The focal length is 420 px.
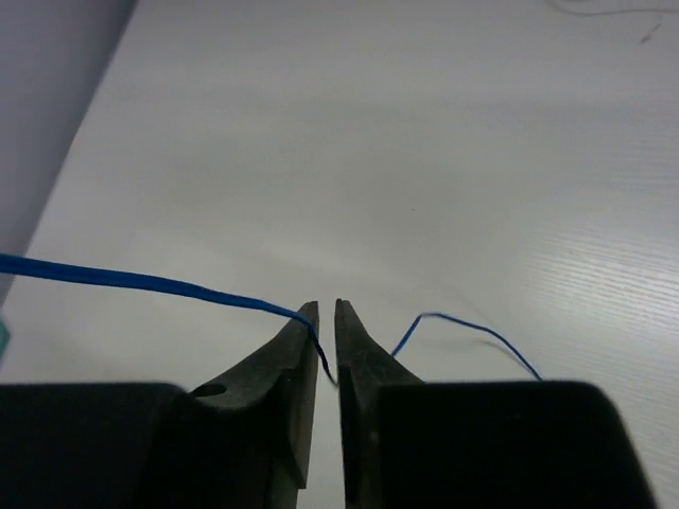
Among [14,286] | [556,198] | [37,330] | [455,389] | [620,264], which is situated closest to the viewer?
[455,389]

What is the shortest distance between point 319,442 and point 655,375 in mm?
232

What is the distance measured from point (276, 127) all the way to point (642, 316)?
1.168 feet

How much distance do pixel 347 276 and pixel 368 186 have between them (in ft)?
0.27

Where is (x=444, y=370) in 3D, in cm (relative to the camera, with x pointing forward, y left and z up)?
(30.4, -7.4, -8.2)

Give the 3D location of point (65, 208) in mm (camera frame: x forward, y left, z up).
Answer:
(550, 366, 65)

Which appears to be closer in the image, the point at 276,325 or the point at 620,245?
the point at 276,325

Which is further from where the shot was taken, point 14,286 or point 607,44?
point 14,286

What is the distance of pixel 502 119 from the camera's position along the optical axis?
0.34 m

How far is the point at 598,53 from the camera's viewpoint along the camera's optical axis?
0.32 metres

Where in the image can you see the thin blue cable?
[139,280]

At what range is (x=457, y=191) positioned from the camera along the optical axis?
1.107 ft

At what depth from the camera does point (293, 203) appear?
40.1 centimetres

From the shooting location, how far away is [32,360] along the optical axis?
49.1 cm

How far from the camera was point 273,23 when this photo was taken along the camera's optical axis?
1.589ft

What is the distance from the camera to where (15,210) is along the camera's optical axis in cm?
59.1

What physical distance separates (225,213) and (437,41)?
26.4 cm

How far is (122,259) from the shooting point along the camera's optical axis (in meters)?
0.48
